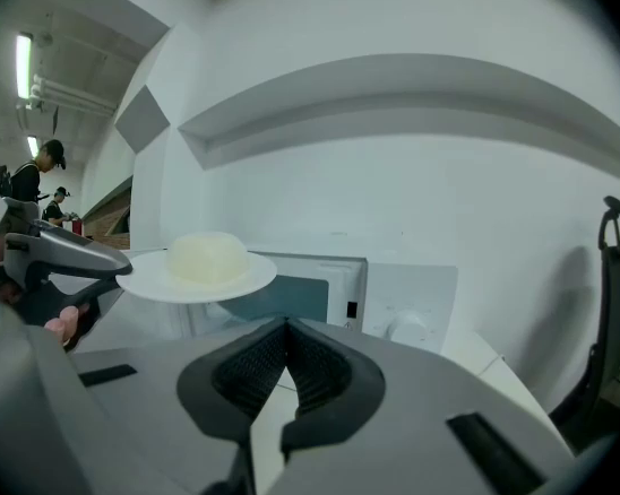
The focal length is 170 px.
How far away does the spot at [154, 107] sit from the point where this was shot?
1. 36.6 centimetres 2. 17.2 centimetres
1
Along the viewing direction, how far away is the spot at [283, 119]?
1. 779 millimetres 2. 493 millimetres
2
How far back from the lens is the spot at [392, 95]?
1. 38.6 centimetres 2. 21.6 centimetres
1
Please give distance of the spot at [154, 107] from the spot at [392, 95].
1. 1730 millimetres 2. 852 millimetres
2
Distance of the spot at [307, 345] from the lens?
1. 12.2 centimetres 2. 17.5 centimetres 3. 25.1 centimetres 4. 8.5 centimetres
4
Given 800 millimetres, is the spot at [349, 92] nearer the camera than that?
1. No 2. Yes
2
